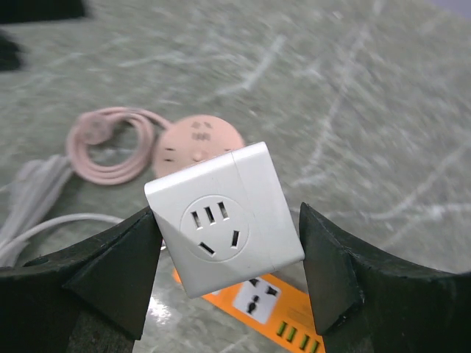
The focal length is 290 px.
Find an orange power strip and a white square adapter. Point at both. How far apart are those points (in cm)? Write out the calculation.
Orange power strip: at (263, 301), depth ≈ 26.1 cm
White square adapter: at (221, 211), depth ≈ 12.9 cm
Offset in the image plane ≈ 10.3 cm
Depth offset = 26.1 − 12.9 = 13.2 cm
Straight-line distance = √(offset in the image plane² + depth offset²) = √(10.3² + 13.2²) = 16.7 cm
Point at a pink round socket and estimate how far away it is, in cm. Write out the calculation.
Position in the image: (196, 139)
Edge pixels: (154, 154), (232, 125)
Apparent size = √((232 − 154)² + (154 − 125)²) = 83 px
Actual size ≈ 9.1 cm
Distance from the camera = focal length × actual size / apparent size = 290 × 9.1 / 83 = 31.8 cm
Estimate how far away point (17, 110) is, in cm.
37.8
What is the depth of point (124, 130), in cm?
36.1
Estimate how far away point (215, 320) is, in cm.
28.6
